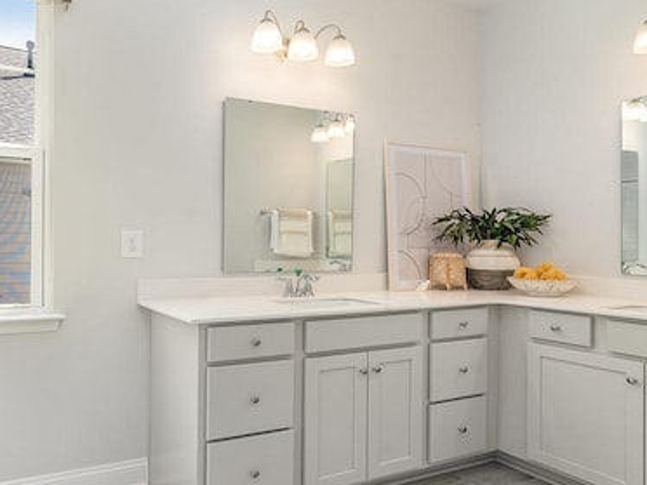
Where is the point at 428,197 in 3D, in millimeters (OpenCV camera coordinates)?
(611, -272, 3540)

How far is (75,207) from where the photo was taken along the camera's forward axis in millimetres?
2297

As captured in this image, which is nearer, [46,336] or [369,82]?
[46,336]

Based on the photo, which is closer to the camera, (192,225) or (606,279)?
(192,225)

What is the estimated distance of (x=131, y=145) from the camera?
245 cm

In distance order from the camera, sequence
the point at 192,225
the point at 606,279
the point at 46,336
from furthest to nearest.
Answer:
the point at 606,279, the point at 192,225, the point at 46,336

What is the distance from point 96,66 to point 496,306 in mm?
2269

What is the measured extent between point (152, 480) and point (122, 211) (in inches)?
47.9

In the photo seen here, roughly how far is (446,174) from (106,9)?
2.19 m

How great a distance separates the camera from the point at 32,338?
220 centimetres

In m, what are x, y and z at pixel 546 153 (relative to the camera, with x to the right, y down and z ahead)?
(1.25, -0.51, 3.48)

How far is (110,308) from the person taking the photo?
240 centimetres

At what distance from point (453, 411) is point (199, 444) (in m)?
1.33

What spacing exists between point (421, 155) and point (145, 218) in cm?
177

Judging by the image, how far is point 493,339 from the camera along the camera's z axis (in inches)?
120

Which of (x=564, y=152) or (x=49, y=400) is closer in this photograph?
(x=49, y=400)

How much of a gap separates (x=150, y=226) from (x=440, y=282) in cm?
174

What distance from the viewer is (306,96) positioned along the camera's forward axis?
303 centimetres

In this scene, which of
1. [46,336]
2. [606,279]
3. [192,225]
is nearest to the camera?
[46,336]

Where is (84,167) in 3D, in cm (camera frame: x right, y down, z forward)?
(-104, -33, 232)

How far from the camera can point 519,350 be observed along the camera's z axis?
9.73 feet

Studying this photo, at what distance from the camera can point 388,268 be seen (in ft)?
11.0

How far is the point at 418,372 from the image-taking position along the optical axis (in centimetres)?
269
